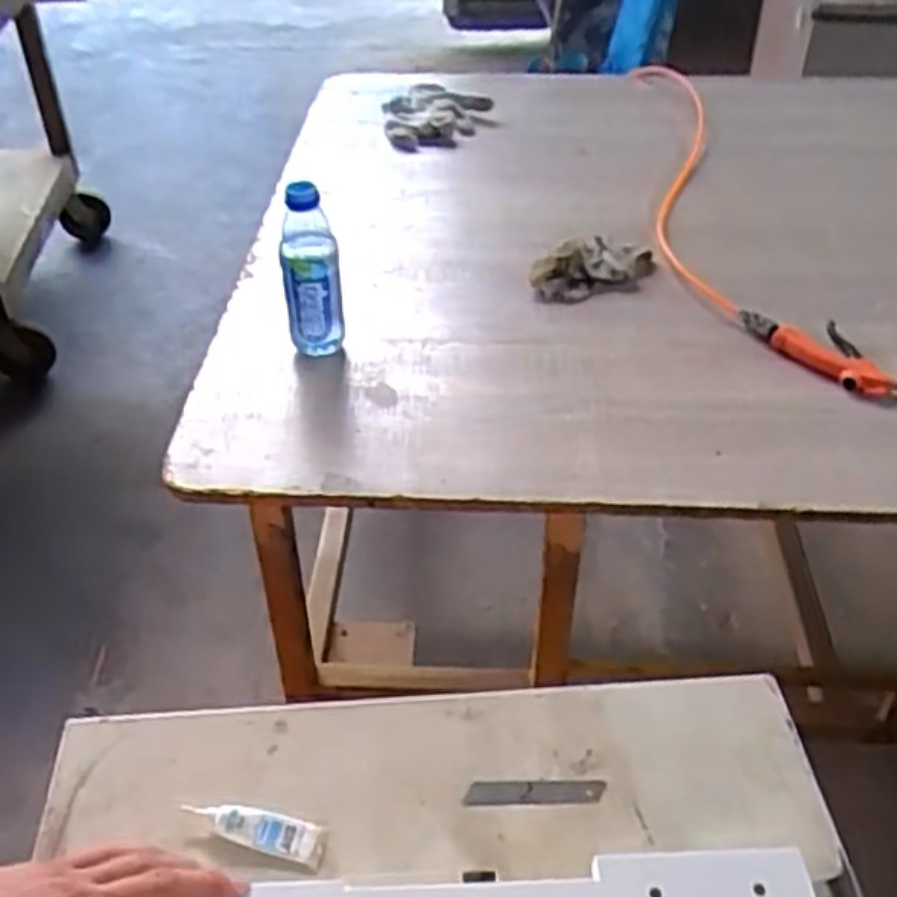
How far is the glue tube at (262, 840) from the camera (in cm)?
67.9
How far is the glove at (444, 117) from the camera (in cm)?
167.1
